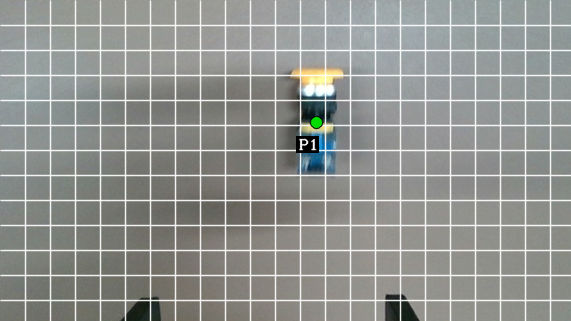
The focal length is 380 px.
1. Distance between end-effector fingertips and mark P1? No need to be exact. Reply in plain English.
roughly 15 cm
